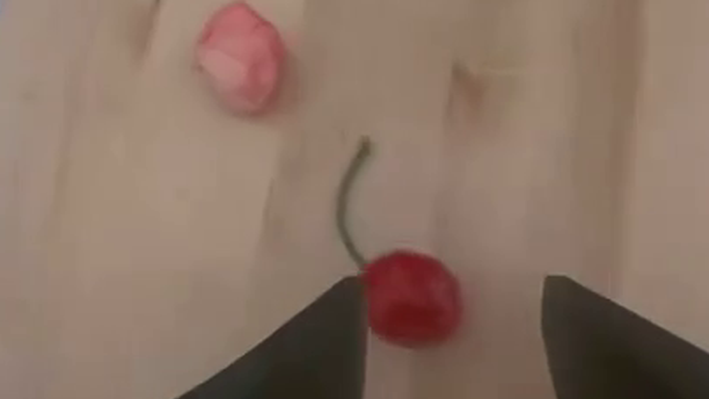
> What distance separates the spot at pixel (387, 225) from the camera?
6.2 in
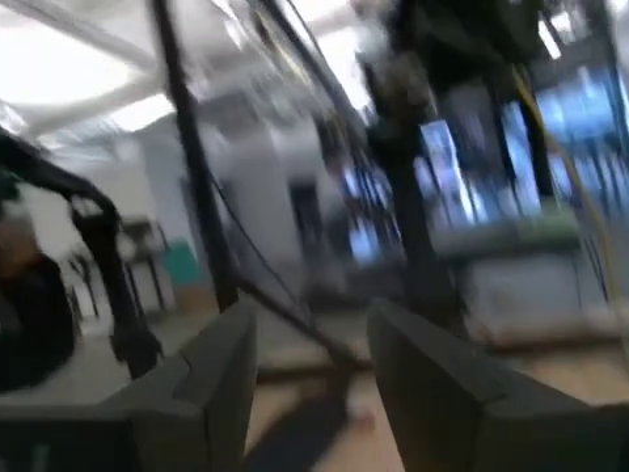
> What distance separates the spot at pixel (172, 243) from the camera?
182.6 in
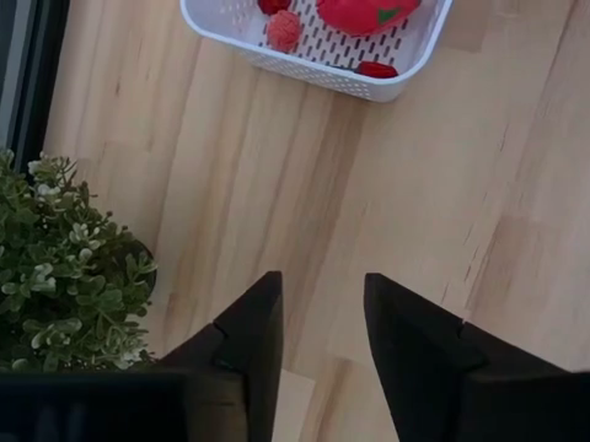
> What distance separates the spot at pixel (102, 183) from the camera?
13.6 in
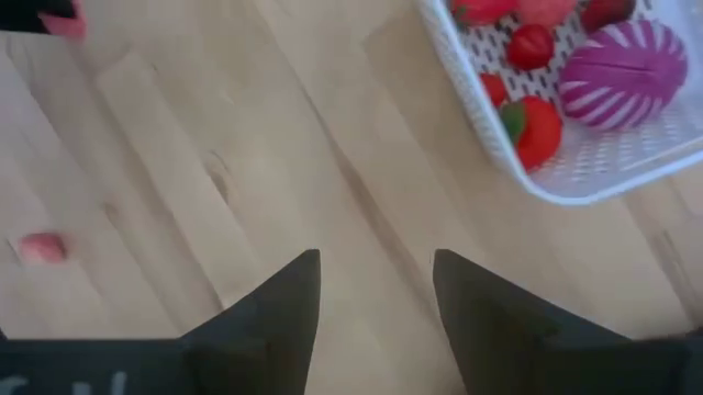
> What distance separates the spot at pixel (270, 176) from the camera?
10.0 in
